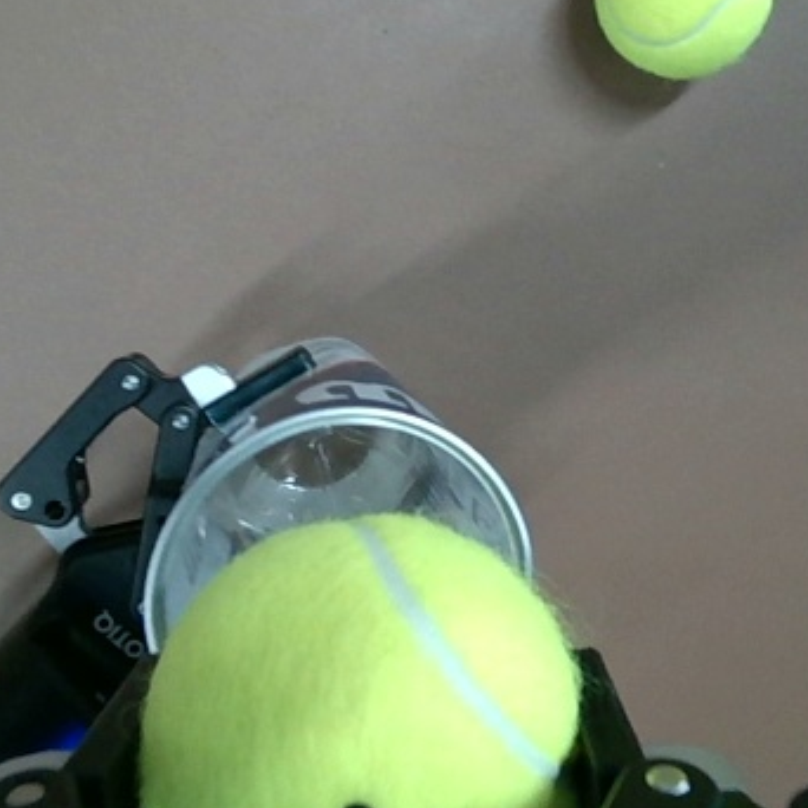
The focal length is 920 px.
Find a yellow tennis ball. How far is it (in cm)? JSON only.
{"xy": [360, 728], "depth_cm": 11.3}
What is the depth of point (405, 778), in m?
0.11
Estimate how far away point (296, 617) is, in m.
0.12
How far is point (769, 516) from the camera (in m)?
0.44
